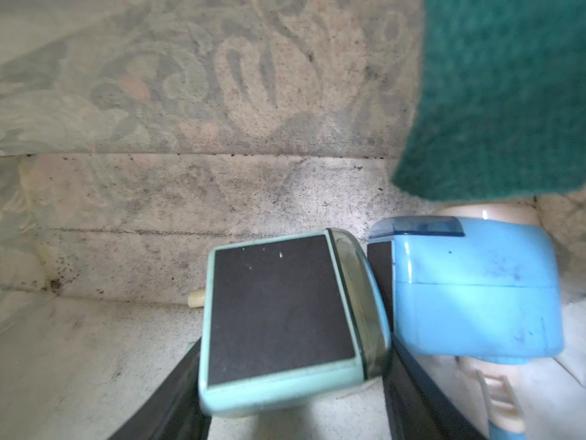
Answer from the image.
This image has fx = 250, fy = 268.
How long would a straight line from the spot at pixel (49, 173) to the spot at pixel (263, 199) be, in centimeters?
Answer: 12.6
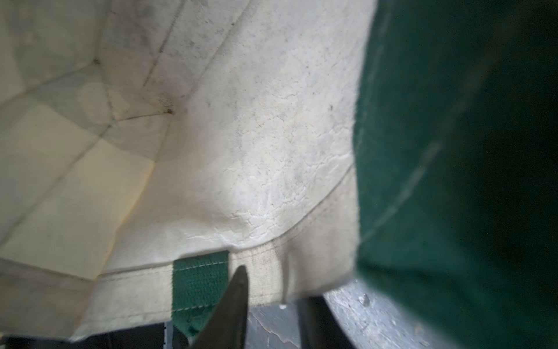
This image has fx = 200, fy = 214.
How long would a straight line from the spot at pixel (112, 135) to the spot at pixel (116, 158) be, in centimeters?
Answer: 2.1
